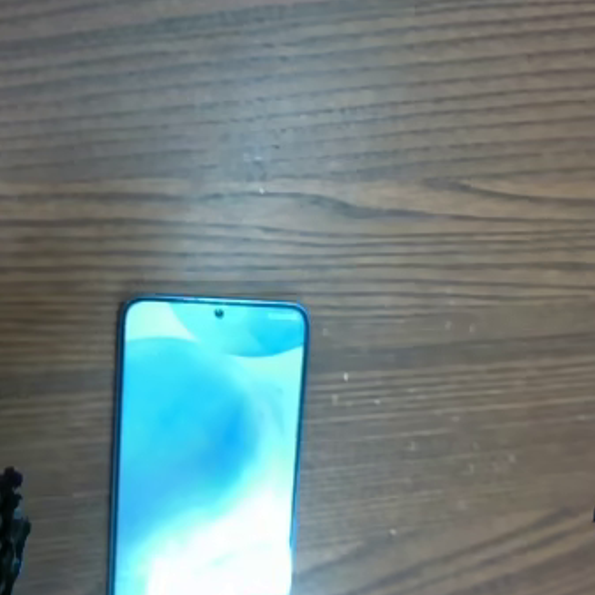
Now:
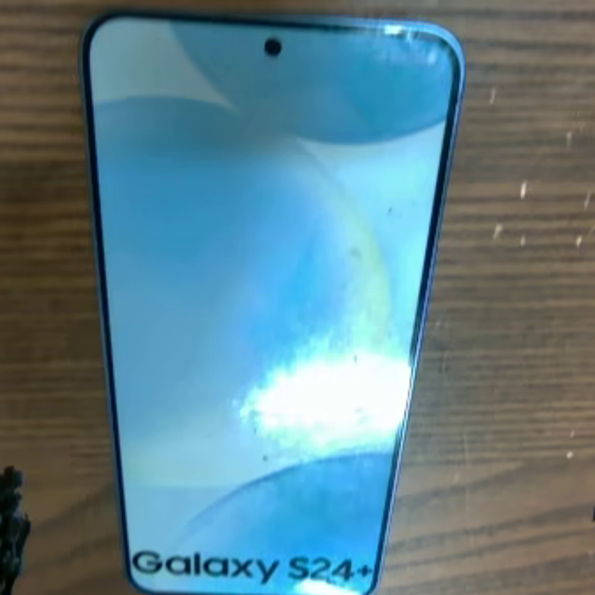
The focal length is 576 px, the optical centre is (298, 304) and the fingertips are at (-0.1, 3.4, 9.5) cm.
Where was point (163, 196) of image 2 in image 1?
[158, 387]
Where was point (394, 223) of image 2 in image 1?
[281, 397]
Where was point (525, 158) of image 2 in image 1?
[343, 360]
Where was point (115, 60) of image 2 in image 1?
[139, 320]
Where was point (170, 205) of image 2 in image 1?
[162, 392]
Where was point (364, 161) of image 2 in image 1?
[263, 365]
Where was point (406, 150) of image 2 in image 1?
[284, 359]
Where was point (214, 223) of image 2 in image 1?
[185, 401]
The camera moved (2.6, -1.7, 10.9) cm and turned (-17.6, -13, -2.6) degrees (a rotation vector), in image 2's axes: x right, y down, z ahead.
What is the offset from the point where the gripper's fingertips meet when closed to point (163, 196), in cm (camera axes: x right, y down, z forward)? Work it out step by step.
Same point in image 1: (158, 387)
Lens distortion: small
With the camera's turn undone = (158, 387) rotated by (17.6, 13, 2.6) degrees = (292, 205)
Parallax in x = 292 − 163 = 129 px
Pixels from centre = 292 − 298 = -6 px
Depth = (focal length × move right − pixels from centre × move ahead) ÷ parallax = (576 × 2.6 − (-6) × 10.9) ÷ 129 = (1497.6 − (-65.4)) ÷ 129 = 1563 ÷ 129 = 12.1 cm
Right of the camera = (x − centre x) × depth ÷ focal length = (163 − 298) × 12.1 ÷ 576 = -2.8 cm
Down from the camera = (y − centre y) × depth ÷ focal length = (196 − 304) × 12.1 ÷ 576 = -2.3 cm
Offset = (right, down, depth) − fingertips = (-2.8, -2.3, 12.1) − (-0.1, 3.4, 9.5) = (-2.7, -5.7, 2.6) cm
Would closing now pinch that exact spot? no
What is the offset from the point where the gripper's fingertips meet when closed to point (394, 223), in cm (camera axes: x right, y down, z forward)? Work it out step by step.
Same point in image 1: (281, 397)
Lens distortion: small
With the camera's turn undone = (281, 397) rotated by (17.6, 13, 2.6) degrees = (414, 220)
Parallax in x = 414 − 394 = 20 px
Pixels from centre = 414 − 298 = 116 px
Depth = (focal length × move right − pixels from centre × move ahead) ÷ parallax = (576 × 2.6 − 116 × 10.9) ÷ 20 = (1497.6 − 1264.4) ÷ 20 = 233.2 ÷ 20 = 11.7 cm
Right of the camera = (x − centre x) × depth ÷ focal length = (394 − 298) × 11.7 ÷ 576 = 1.9 cm
Down from the camera = (y − centre y) × depth ÷ focal length = (223 − 304) × 11.7 ÷ 576 = -1.6 cm
Offset = (right, down, depth) − fingertips = (1.9, -1.6, 11.7) − (-0.1, 3.4, 9.5) = (2.0, -5.0, 2.2) cm
Would closing now pinch that exact spot? no
